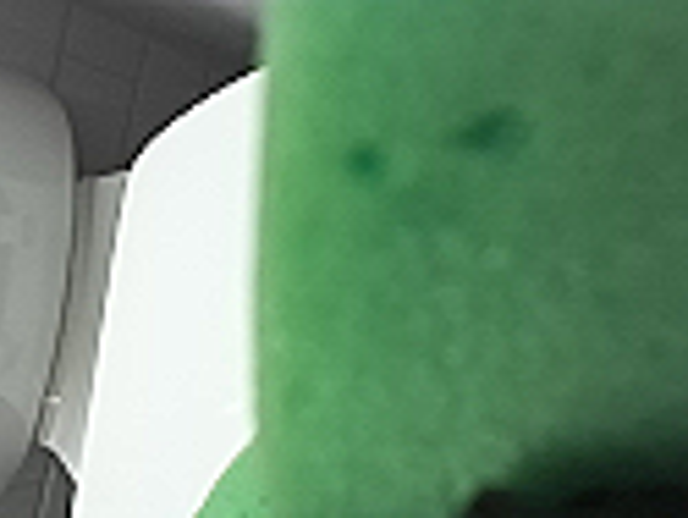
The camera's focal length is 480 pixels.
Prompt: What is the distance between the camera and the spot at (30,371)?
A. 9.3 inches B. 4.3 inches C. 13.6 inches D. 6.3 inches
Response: C

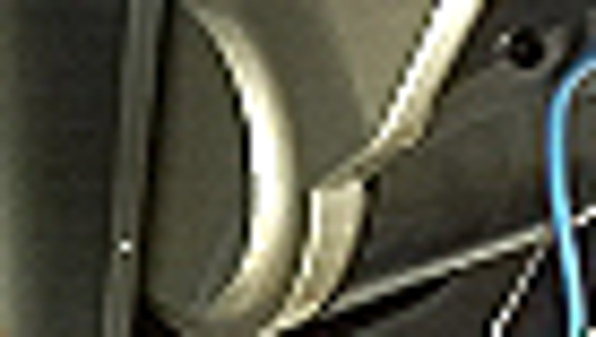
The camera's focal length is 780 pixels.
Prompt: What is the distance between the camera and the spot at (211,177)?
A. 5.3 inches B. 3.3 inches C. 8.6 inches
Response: C

